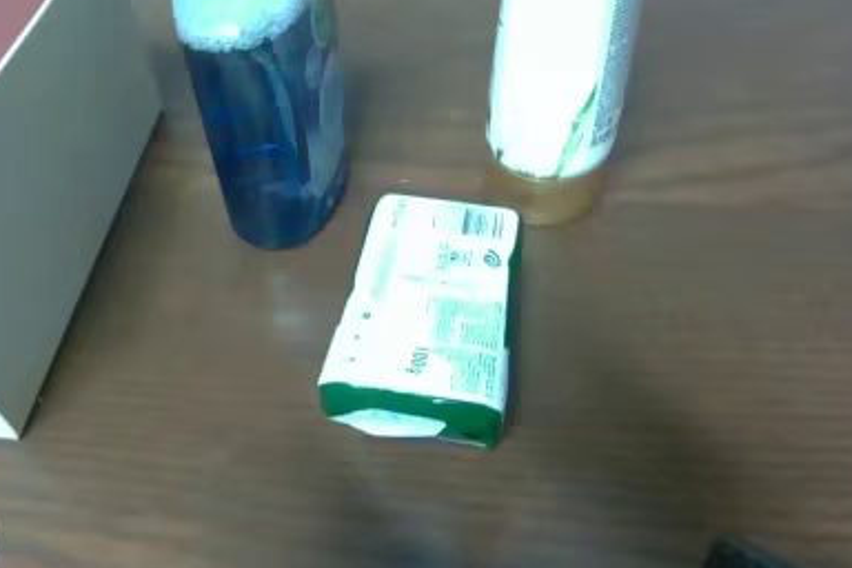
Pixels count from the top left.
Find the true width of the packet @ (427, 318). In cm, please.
5.4

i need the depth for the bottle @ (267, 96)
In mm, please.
236

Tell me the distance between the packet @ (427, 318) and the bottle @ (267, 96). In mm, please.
89

